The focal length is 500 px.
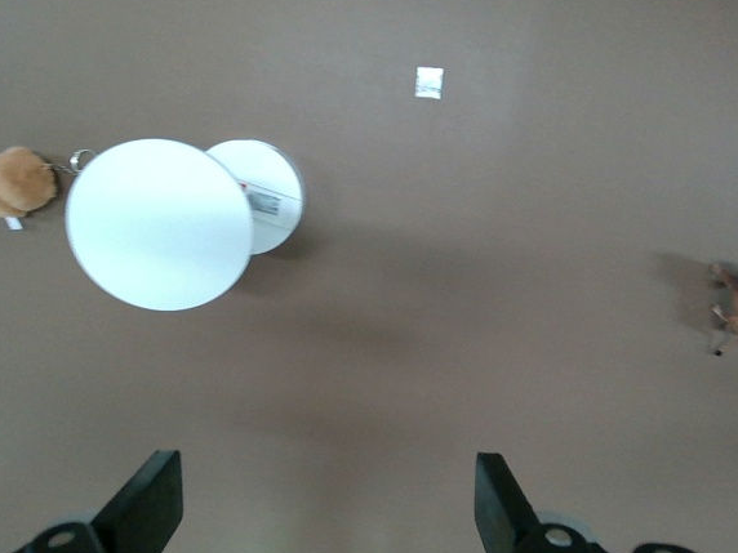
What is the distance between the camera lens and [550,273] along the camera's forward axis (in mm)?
567

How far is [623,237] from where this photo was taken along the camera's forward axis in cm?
55.7

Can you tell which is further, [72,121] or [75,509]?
[75,509]

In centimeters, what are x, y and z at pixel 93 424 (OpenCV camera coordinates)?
(-34.5, 18.6, 61.6)

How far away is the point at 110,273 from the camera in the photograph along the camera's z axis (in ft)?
1.09

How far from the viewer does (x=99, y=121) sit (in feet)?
1.69

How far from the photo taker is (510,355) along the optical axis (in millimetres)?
594

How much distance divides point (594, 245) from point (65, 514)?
29.51 inches

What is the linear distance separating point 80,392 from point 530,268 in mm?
558

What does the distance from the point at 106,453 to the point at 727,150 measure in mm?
805

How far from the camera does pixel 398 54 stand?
19.75 inches

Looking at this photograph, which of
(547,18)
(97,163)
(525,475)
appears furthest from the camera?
(525,475)

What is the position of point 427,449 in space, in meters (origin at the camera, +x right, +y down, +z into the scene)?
(0.074, 0.217, 0.629)

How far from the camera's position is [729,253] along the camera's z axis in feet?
1.85

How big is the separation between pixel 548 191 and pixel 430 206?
129mm

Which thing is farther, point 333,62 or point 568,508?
point 568,508

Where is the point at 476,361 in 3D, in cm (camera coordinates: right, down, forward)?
(12.8, 10.1, 59.6)

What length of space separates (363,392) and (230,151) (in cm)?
31.6

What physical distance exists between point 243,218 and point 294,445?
38.6 centimetres

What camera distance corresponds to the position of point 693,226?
0.55 meters

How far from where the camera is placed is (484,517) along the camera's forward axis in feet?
0.45

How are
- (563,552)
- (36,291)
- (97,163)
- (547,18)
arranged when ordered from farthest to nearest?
(36,291), (547,18), (97,163), (563,552)
